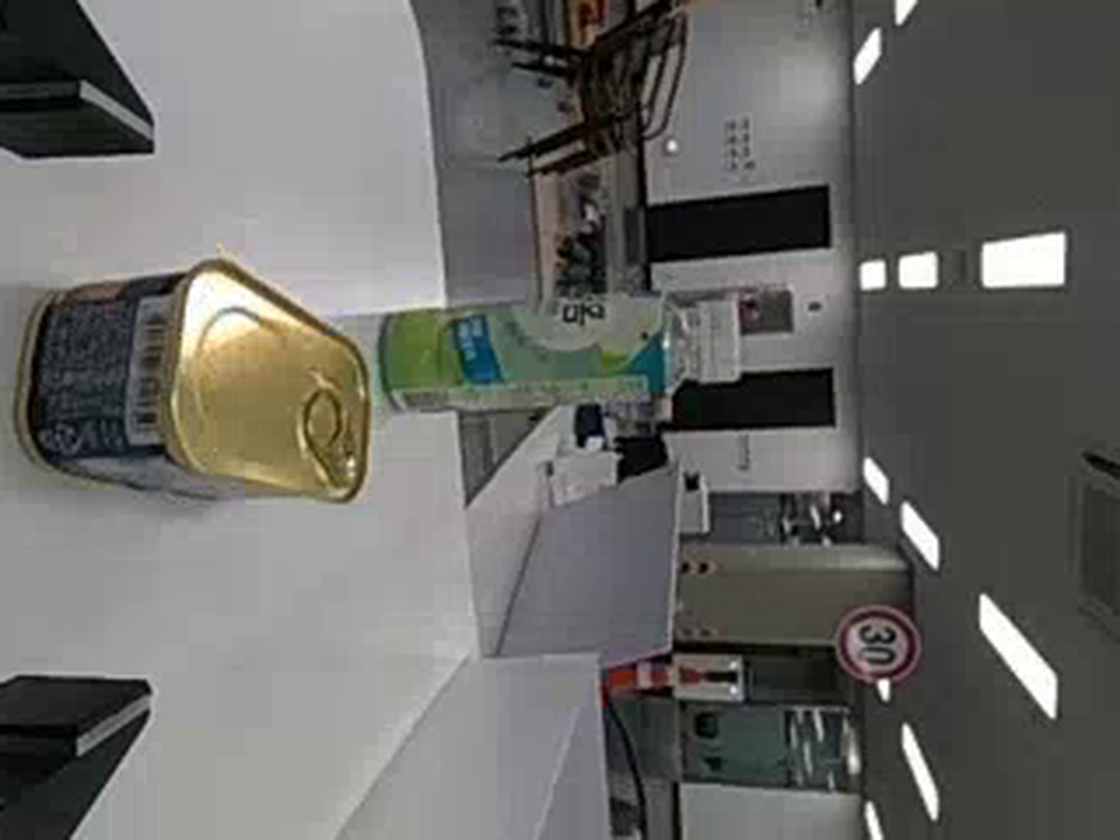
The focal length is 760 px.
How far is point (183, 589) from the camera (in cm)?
24.7
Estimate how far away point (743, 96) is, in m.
10.321
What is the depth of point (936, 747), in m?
6.736
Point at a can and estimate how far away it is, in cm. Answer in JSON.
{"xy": [194, 393], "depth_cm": 18.5}
